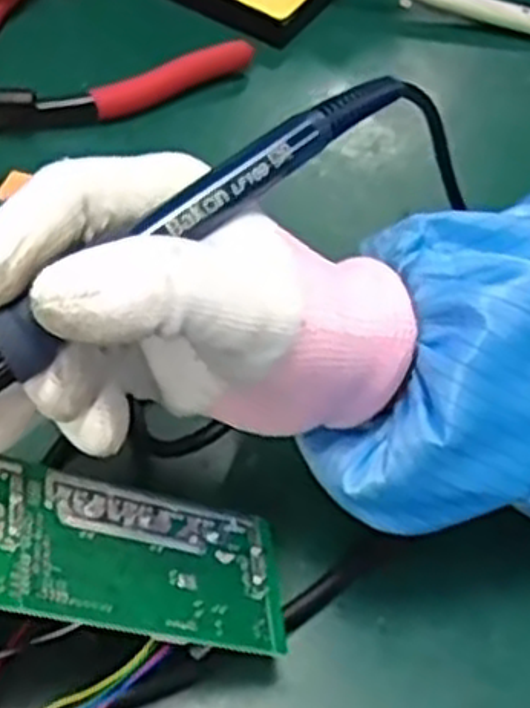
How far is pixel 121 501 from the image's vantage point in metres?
0.316

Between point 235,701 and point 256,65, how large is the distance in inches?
12.26

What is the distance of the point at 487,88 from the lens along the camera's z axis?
0.513 metres

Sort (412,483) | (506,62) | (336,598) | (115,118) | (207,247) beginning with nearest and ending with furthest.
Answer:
(207,247), (412,483), (336,598), (115,118), (506,62)

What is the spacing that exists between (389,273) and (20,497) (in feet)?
0.413

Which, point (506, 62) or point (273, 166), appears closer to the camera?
point (273, 166)

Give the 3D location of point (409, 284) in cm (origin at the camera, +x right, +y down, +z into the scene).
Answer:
(4.2, -2.1, 30.4)

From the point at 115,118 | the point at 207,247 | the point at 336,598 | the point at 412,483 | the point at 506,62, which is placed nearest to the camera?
the point at 207,247

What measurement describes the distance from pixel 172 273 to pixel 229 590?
117mm

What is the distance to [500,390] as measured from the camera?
11.40 inches

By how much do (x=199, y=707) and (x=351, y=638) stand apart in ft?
0.177

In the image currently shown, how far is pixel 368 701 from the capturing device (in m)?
0.335

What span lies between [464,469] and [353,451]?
0.037 metres

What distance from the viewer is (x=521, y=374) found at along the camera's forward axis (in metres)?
0.296

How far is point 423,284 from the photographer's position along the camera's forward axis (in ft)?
0.987

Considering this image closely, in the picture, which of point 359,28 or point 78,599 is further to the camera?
point 359,28

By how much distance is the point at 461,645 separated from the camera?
0.352m

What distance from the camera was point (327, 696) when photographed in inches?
13.18

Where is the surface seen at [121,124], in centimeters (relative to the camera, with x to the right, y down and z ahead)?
(-6.8, -10.8, 47.2)

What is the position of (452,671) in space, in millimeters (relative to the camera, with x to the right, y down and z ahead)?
(58, 99, 346)

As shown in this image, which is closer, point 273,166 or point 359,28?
point 273,166

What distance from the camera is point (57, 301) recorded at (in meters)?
0.243

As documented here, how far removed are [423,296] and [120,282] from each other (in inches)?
3.88
